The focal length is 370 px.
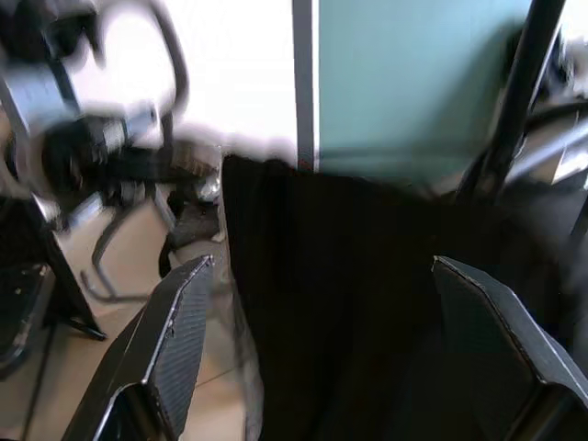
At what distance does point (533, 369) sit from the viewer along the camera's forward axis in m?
0.07

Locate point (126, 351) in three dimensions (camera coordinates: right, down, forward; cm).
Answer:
(-3.3, 2.7, 7.2)

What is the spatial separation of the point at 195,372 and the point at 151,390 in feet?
0.07

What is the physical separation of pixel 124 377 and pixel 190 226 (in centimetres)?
86.7

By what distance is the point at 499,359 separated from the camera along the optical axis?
76mm

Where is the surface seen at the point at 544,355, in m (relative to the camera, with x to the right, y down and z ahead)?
(0.046, 0.026, 0.068)

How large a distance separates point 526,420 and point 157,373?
71 millimetres

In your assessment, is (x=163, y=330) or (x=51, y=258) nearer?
(x=163, y=330)

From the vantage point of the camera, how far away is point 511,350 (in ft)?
0.24

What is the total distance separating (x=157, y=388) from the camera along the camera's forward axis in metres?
0.07

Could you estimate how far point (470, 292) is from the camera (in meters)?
0.09

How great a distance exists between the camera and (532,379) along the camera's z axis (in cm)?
6.7

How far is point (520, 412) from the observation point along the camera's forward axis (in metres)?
0.07

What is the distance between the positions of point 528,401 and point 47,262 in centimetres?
106.5

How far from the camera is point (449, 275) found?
99 millimetres

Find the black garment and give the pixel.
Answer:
(350, 303)

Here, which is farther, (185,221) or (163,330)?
(185,221)
